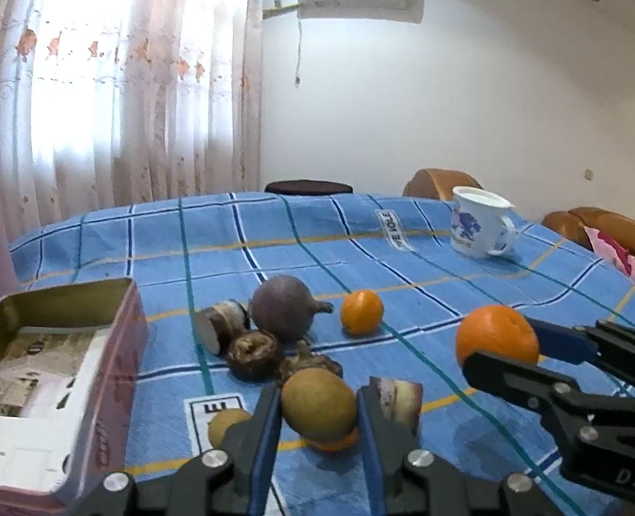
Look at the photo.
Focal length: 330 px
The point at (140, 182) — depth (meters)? 1.289 meters.
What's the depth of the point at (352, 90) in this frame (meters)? 2.369 meters.
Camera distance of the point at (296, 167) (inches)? 103.2 inches.
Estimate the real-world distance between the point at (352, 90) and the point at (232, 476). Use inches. 106.5 inches.
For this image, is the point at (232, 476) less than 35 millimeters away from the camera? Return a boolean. False
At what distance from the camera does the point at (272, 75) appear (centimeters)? 239.1 centimeters.
